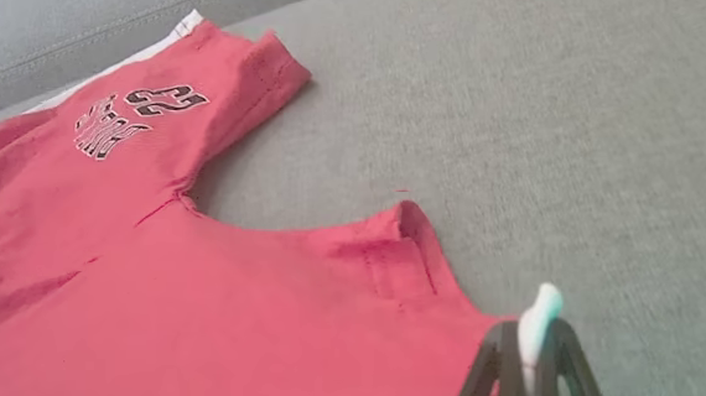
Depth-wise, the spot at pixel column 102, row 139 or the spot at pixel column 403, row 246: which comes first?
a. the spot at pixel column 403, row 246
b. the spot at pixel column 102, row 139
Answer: a
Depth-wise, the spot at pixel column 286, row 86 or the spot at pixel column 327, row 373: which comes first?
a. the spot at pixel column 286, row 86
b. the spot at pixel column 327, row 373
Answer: b
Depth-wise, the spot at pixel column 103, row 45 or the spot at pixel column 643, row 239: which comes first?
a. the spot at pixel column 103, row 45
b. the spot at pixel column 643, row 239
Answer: b
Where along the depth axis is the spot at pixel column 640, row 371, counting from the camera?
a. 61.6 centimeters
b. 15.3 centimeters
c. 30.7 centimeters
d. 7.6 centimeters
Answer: b
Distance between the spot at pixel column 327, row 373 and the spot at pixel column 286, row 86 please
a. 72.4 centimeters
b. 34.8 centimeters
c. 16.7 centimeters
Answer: c
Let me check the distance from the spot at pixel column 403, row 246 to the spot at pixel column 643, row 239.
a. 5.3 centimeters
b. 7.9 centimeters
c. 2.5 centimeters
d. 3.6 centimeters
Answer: b
